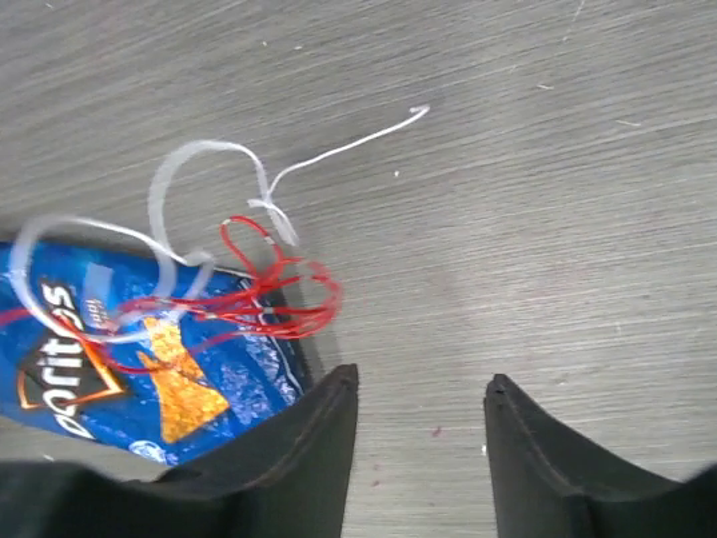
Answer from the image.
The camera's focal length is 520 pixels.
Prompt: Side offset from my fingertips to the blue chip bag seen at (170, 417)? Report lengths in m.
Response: Something like 0.197 m to the left.

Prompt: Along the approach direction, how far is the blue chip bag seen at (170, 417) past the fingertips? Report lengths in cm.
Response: Looks like 11.6 cm.

